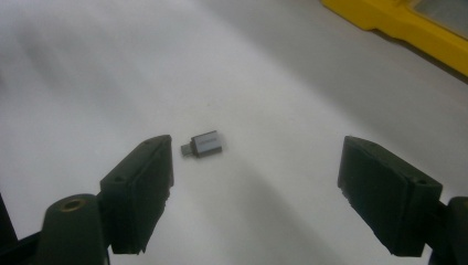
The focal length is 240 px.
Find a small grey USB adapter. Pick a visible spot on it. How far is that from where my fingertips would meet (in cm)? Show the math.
Where the fingertips would meet: pixel (252, 146), depth ≈ 11.2 cm
Small grey USB adapter: pixel (203, 146), depth ≈ 15.8 cm
Forward = object depth - fingertip depth = 15.8 - 11.2 = 4.6 cm
Right of the fingertips ≈ -2.8 cm
Down from the fingertips ≈ 0.3 cm
Straight-line distance = √(forward² + right² + down²) = √(4.6² + (-2.8)² + 0.3²) = 5.4 cm
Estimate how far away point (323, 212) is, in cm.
14.4
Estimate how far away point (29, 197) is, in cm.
15.2
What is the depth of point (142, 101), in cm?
18.5
